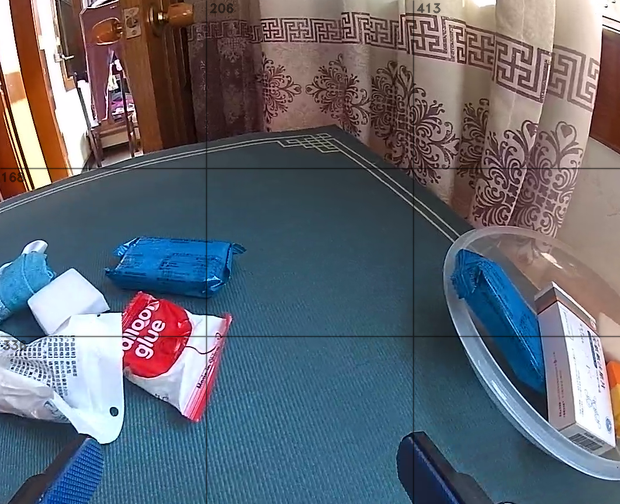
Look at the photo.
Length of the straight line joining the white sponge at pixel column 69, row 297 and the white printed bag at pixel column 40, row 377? Around 0.066 m
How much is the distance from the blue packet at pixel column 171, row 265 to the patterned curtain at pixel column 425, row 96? Around 0.306 m
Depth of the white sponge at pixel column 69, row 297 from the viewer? Around 0.195 m
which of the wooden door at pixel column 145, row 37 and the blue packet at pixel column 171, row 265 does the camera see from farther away The wooden door
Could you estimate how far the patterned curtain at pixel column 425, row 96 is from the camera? Around 0.349 m
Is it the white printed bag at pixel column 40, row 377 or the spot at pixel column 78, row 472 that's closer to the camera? The spot at pixel column 78, row 472
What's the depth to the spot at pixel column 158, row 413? Around 0.167 m
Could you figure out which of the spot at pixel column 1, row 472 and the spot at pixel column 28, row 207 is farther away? The spot at pixel column 28, row 207
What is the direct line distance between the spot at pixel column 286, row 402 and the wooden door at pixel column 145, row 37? Around 0.583 m
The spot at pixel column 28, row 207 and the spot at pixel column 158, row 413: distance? Around 0.359 m
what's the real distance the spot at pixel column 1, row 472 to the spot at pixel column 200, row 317 Around 0.155 m
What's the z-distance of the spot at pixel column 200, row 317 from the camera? Around 0.192 m
